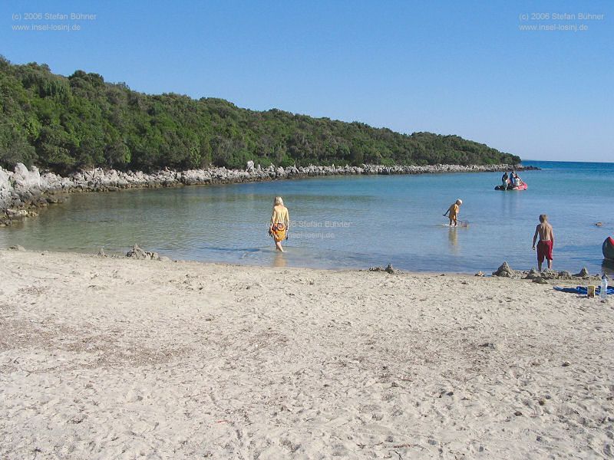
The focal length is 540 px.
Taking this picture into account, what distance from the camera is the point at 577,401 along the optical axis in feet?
16.5

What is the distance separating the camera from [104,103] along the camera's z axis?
58219mm

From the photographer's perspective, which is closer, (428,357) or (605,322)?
(428,357)

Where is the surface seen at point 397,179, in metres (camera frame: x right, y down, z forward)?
(12.85, -7.16, 76.88)

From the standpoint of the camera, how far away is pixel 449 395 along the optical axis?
5.21 meters

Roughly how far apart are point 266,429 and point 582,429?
8.66 ft

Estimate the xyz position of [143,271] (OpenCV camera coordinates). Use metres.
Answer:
(-3.36, 0.84, 11.05)

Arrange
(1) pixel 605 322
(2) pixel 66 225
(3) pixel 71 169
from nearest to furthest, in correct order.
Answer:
(1) pixel 605 322, (2) pixel 66 225, (3) pixel 71 169

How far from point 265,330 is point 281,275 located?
155 inches

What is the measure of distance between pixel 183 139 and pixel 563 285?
170 ft

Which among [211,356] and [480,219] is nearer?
[211,356]

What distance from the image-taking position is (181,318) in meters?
7.81

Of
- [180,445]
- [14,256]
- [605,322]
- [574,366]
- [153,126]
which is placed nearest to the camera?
[180,445]

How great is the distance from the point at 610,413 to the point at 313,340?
3.40m

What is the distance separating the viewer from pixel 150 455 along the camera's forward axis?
13.3 ft

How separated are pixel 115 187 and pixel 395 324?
137ft

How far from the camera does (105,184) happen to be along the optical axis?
147 ft

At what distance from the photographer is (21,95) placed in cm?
4406

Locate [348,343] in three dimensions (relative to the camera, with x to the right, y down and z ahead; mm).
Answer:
(519, 1441, 6820)

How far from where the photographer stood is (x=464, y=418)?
4734 millimetres

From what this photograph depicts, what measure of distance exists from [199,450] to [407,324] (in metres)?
4.14

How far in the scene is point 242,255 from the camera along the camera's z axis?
1505cm

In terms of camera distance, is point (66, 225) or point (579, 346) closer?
point (579, 346)
